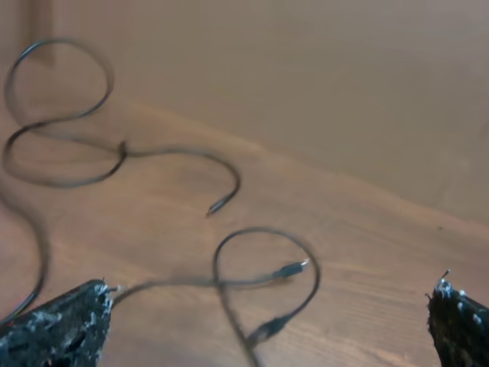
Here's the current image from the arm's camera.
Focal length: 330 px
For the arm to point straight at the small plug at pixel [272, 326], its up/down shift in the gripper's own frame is 0.21 meters down.
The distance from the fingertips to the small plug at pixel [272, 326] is 0.27 meters.
